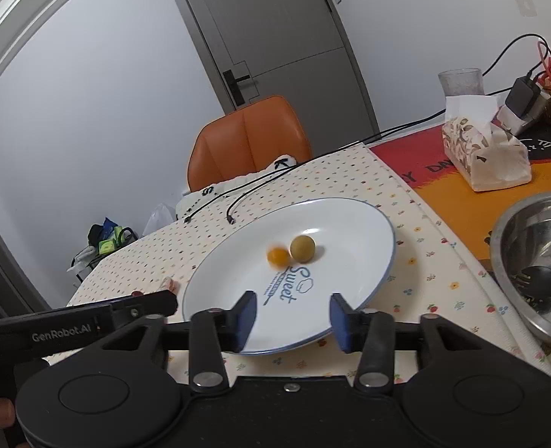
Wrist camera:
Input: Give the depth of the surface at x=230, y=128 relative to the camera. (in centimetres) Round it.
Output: I'd estimate 97 centimetres.
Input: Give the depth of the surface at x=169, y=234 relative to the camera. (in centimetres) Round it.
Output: I'd estimate 58 centimetres.
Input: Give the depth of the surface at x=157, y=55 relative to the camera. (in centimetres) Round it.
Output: I'd estimate 146 centimetres.
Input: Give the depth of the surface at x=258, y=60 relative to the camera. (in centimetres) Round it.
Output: I'd estimate 152 centimetres.
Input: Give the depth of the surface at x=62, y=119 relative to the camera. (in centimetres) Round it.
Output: I'd estimate 155 centimetres.
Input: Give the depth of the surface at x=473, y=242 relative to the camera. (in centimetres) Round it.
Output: I'd estimate 22 centimetres.
